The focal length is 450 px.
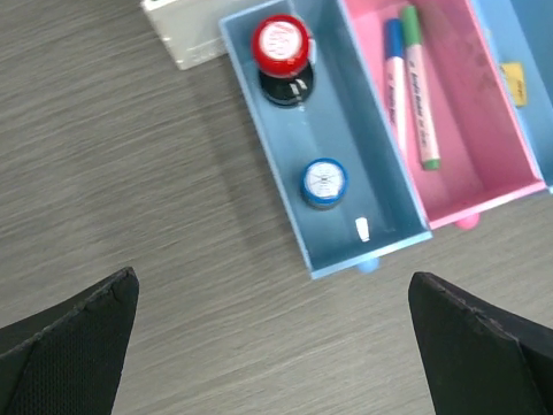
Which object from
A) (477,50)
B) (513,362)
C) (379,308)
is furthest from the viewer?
(379,308)

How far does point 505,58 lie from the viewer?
0.340 meters

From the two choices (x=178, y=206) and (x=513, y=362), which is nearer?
(x=513, y=362)

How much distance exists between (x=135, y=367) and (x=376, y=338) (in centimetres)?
18.0

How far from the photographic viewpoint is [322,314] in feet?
1.091

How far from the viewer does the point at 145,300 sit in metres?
0.335

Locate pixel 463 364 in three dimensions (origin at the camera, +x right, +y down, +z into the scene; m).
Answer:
(0.045, 0.038, 0.106)

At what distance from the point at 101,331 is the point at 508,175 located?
0.881ft

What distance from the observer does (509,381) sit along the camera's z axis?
8.5 centimetres

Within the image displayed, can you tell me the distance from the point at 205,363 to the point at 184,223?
0.345ft

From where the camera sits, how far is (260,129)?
27.3 centimetres

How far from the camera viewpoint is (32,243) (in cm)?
34.0

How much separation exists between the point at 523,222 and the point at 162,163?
10.90 inches

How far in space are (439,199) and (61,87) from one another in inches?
11.74

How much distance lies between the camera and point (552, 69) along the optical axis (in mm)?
324

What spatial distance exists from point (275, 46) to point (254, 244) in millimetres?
141

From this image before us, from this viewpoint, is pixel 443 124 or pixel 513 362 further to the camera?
pixel 443 124

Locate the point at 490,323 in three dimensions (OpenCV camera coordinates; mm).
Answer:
(47, 26, 97)

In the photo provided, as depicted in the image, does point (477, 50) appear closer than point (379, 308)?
Yes

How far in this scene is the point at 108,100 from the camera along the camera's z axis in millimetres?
348

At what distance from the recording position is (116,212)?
341mm

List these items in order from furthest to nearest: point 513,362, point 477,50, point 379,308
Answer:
1. point 379,308
2. point 477,50
3. point 513,362

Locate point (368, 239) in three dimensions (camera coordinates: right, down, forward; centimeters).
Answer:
(6.8, 2.4, 33.1)
